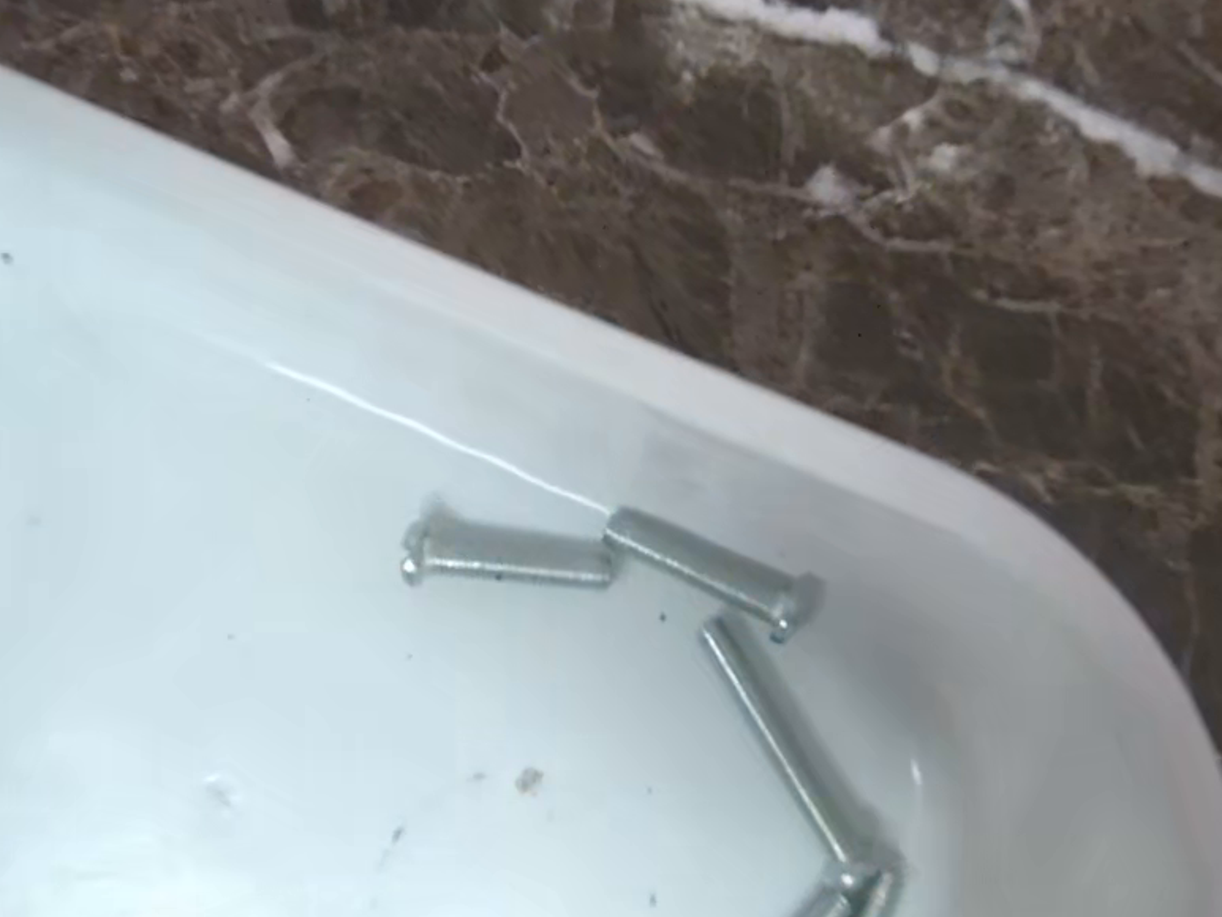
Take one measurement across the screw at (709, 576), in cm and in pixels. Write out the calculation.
Actual size ≈ 3.5 cm
Edges: (607, 538), (810, 614)
Size in the image = √((810 - 607)² + (614 - 538)²) = 217 px
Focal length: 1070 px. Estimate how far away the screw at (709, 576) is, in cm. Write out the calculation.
Distance from the camera = focal length × actual size / size in the image = 1070 × 3.5 / 217 = 17.3 cm
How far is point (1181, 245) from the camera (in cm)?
17.4
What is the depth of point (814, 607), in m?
0.172
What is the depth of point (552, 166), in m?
0.179
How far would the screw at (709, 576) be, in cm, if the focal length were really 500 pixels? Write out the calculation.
Distance from the camera = focal length × actual size / size in the image = 500 × 3.5 / 217 = 8.1 cm
